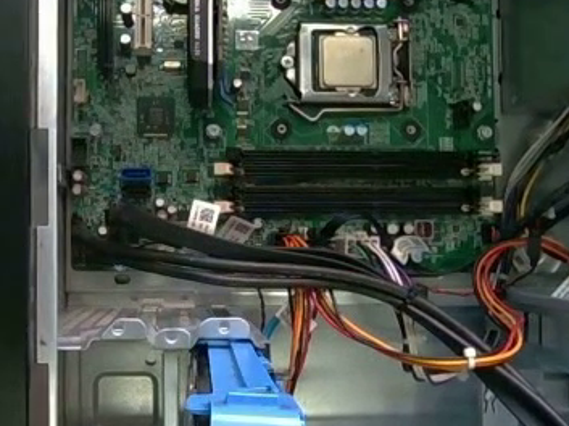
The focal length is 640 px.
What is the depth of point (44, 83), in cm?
20.9
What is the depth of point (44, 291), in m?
0.207
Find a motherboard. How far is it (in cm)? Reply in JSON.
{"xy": [284, 15], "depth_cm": 36.6}
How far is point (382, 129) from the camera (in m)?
0.367
